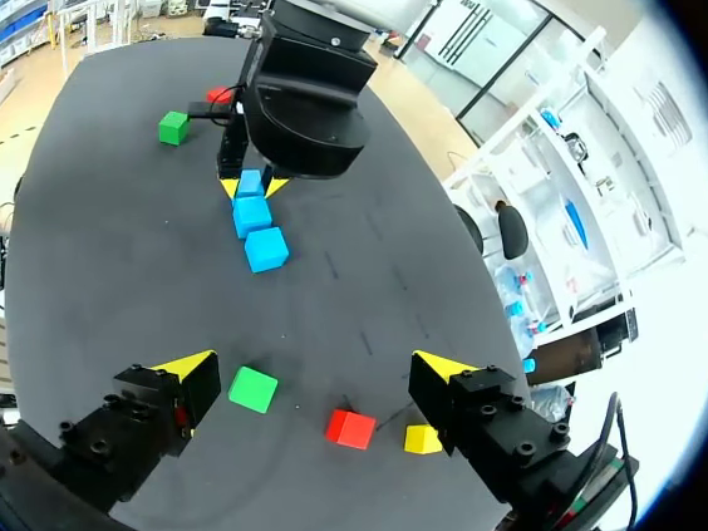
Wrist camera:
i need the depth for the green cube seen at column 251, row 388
17.3 centimetres
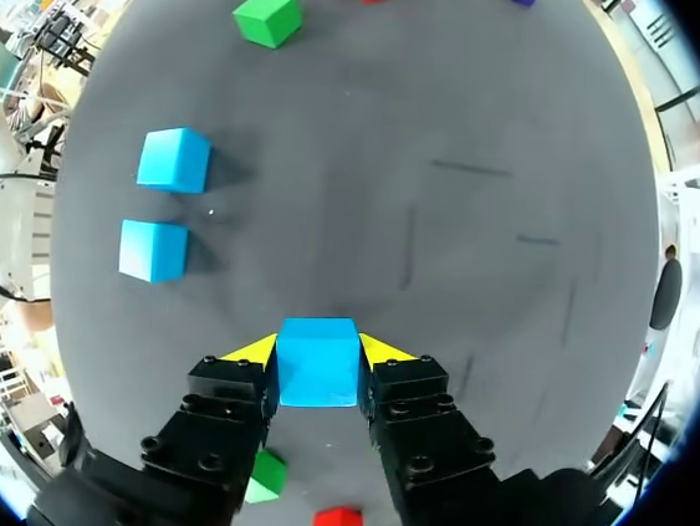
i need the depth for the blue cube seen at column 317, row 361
9.4 centimetres
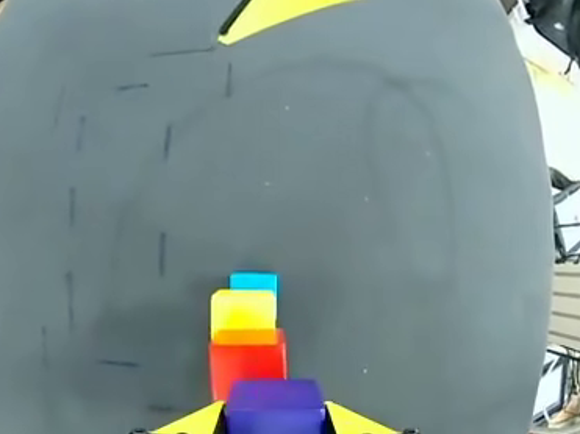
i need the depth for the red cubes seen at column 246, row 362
11.6 centimetres
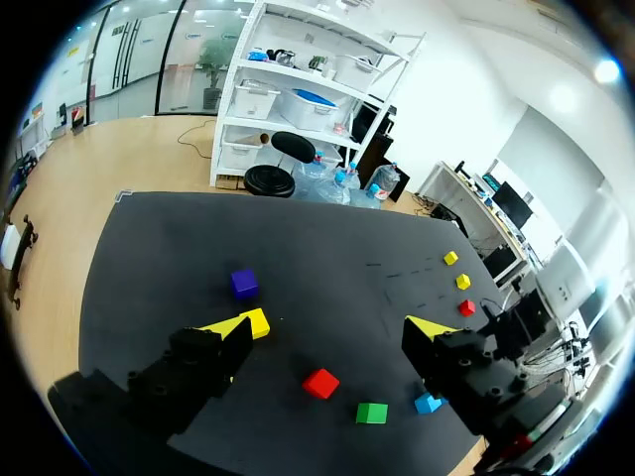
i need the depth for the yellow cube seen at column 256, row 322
23.0 centimetres
